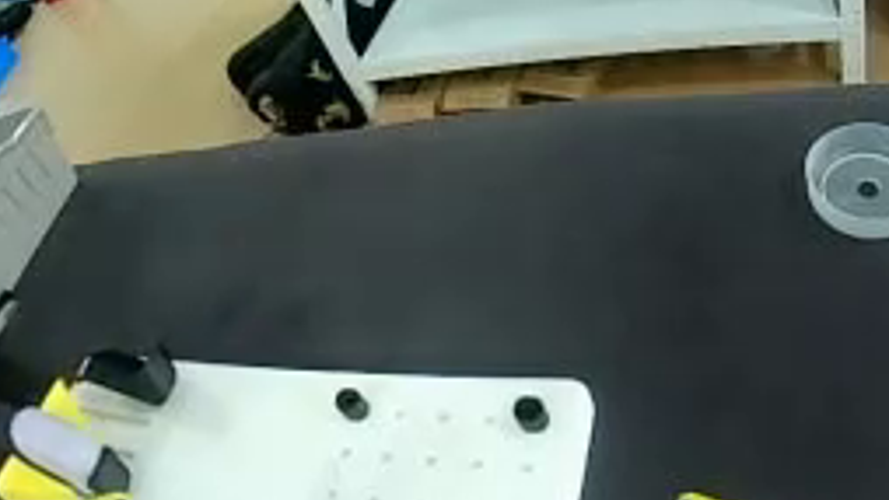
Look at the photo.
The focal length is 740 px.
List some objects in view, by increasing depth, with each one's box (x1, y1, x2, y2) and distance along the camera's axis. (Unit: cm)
- cardboard box: [514, 59, 602, 105]; 158.7 cm
- cardboard box: [438, 66, 518, 115]; 166.1 cm
- cardboard box: [374, 77, 444, 126]; 176.6 cm

